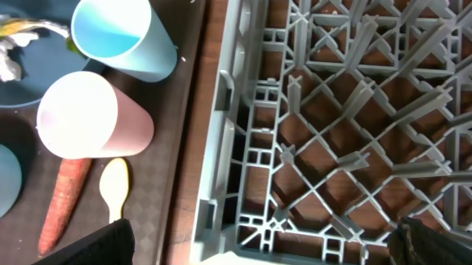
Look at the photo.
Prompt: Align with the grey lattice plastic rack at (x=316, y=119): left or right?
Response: Right.

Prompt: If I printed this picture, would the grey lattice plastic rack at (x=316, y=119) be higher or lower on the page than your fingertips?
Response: Higher.

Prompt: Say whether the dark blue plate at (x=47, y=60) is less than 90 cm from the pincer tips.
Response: Yes.

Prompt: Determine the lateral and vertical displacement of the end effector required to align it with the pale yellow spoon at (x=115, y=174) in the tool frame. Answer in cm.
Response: 16.2 cm to the left, 8.3 cm down.

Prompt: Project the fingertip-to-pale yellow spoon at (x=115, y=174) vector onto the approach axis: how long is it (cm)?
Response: About 18.2 cm.

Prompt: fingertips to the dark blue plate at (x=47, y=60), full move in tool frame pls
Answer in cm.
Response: 27.1 cm to the left, 2.9 cm up, 27.4 cm forward.

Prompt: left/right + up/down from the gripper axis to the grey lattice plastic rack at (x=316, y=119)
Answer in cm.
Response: 6.0 cm to the right, 2.3 cm down.

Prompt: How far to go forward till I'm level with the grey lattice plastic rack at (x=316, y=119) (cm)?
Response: About 19.9 cm.

